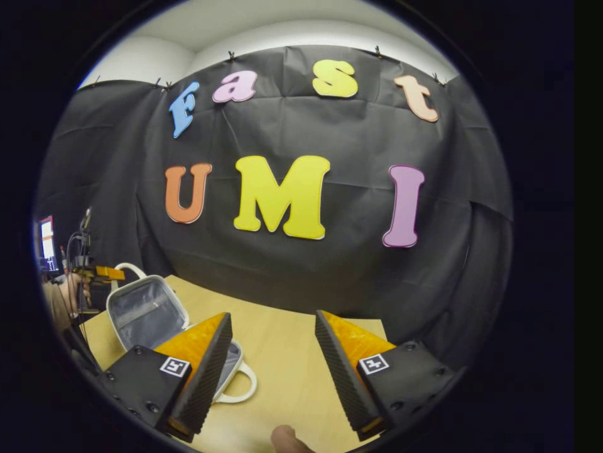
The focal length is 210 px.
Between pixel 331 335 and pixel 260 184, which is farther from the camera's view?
pixel 260 184

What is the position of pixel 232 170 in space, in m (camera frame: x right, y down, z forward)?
(-0.271, -0.265, 0.777)

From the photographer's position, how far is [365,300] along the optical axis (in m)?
0.734

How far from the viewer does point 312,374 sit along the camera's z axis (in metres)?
0.455

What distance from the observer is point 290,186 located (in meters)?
0.721

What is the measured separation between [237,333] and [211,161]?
799 mm

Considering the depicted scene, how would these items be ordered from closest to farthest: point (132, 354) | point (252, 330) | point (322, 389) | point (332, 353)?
point (132, 354), point (332, 353), point (322, 389), point (252, 330)

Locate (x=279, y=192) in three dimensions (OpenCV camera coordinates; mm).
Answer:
(-77, -142, 735)

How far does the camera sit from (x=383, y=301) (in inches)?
28.30

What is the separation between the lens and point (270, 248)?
2.548ft

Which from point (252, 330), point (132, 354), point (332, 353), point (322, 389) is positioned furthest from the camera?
point (252, 330)

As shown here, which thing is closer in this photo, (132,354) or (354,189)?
(132,354)

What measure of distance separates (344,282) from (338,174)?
436 mm

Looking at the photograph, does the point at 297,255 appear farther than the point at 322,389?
Yes

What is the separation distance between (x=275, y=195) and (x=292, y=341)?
0.593 m

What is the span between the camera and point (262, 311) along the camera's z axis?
2.551ft

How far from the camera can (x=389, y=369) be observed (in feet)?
0.204

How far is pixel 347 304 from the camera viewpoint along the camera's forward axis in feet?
2.465

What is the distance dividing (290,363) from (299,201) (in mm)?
610

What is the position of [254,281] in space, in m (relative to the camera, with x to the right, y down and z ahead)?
(-0.193, 0.261, 0.822)

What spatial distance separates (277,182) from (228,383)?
2.505ft

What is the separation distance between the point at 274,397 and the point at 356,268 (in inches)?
21.77

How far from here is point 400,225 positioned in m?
0.658
